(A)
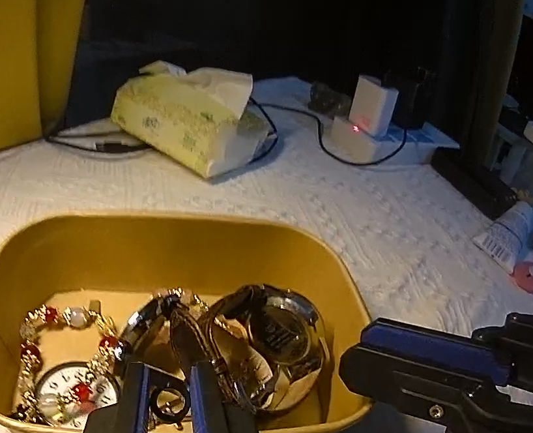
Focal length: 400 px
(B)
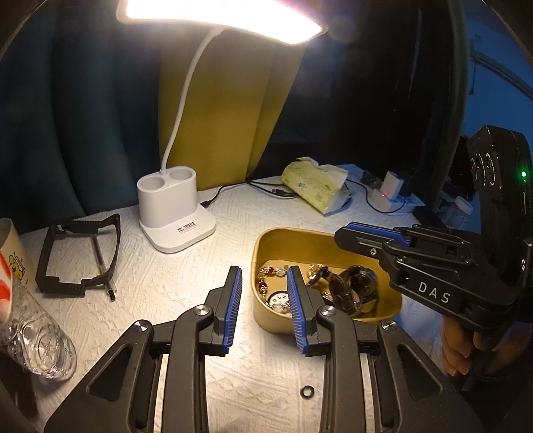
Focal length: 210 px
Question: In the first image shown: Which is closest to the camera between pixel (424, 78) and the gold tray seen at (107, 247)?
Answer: The gold tray seen at (107, 247)

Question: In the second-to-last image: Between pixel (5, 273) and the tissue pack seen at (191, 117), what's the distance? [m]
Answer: About 0.201 m

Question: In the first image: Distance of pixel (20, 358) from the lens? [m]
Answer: About 0.152 m

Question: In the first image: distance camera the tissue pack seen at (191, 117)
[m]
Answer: About 0.312 m

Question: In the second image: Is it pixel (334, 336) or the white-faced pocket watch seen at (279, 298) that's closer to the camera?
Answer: Pixel (334, 336)

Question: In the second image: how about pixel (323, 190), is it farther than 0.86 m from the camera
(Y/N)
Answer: N

